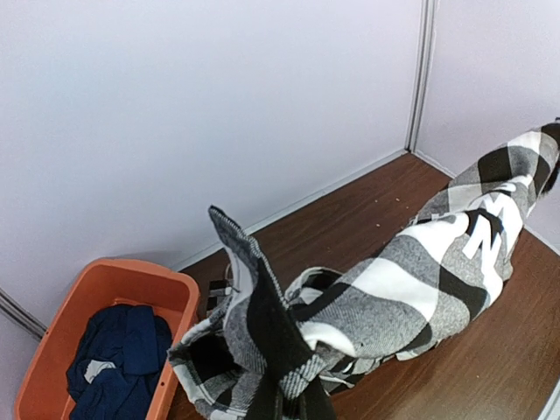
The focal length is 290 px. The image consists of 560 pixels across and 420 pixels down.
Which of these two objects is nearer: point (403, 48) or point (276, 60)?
point (276, 60)

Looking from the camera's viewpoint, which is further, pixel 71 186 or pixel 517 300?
pixel 517 300

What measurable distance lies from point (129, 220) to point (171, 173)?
12.7 centimetres

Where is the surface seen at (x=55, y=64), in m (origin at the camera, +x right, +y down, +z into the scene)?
(-0.340, -0.227, 0.298)

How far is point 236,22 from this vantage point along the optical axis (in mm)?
425

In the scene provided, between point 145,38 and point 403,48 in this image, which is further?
point 403,48

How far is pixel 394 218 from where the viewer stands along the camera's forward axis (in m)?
0.680

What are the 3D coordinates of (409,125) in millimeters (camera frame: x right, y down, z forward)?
(395, -303, 870)

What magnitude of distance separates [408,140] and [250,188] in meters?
0.585

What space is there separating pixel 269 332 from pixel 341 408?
0.407 m

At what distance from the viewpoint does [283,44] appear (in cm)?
49.8

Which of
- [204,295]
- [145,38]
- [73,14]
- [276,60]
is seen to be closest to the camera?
[73,14]

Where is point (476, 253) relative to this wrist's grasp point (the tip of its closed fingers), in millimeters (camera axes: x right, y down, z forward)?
(125, -30, 75)

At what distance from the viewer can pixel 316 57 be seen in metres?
0.552

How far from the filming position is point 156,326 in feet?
1.595

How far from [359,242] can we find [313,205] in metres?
0.160

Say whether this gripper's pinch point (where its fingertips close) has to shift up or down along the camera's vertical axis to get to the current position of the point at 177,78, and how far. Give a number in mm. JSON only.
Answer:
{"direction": "up", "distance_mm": 287}

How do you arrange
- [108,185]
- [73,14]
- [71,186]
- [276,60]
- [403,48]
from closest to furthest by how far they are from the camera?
[73,14] < [71,186] < [108,185] < [276,60] < [403,48]

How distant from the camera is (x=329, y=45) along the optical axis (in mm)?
550

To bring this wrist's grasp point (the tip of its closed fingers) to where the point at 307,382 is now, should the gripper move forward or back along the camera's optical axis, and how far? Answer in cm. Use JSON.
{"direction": "back", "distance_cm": 1.9}

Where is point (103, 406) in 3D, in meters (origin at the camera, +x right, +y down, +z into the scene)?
(-0.314, 0.320, 0.366)

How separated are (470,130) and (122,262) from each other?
93.1cm

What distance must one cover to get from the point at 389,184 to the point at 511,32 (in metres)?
0.528

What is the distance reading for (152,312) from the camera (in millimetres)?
510

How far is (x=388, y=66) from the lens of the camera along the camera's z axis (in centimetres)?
67.6

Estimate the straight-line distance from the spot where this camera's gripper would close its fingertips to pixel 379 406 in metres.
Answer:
0.409

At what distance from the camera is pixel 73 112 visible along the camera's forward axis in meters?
0.356
